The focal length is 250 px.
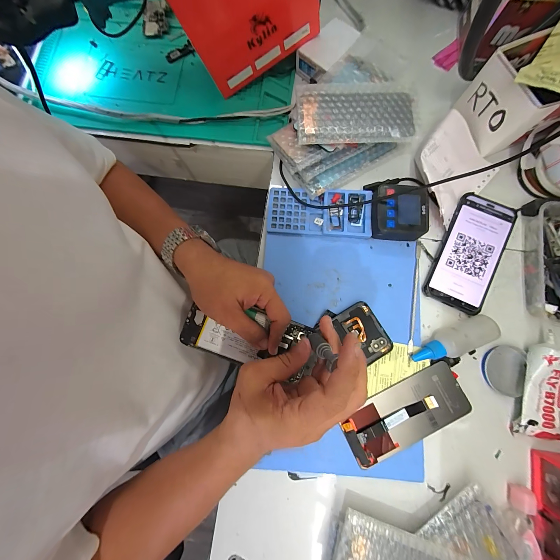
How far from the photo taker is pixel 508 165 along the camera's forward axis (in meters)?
0.377

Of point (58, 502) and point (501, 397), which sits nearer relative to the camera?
point (58, 502)

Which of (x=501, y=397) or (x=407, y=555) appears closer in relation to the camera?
(x=407, y=555)

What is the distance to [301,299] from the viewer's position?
342mm

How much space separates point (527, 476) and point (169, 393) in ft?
1.473

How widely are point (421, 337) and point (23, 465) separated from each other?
1.327 ft

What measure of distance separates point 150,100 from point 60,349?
429 millimetres

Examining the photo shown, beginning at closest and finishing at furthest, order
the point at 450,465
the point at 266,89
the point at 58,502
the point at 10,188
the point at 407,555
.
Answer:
the point at 10,188
the point at 58,502
the point at 407,555
the point at 450,465
the point at 266,89

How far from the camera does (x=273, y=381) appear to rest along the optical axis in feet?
0.766

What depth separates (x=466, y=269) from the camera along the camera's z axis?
34.3 cm

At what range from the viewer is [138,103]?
16.34 inches

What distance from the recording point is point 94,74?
0.435m

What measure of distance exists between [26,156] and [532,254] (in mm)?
574

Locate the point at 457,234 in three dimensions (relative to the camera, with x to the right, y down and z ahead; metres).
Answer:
(0.252, -0.064, 0.349)

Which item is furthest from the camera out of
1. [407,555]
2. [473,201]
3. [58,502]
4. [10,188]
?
[473,201]

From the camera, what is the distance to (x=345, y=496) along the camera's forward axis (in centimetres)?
30.9

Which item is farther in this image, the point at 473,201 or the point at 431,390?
the point at 473,201

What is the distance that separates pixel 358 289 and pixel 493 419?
23.8 centimetres

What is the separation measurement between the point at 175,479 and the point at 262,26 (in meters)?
0.559

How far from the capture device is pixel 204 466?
0.787 ft

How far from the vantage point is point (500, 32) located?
35.6 cm

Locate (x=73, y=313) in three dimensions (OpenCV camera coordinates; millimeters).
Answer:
(-162, 26, 193)

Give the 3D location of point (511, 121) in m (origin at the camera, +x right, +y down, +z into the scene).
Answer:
(0.307, -0.209, 0.326)
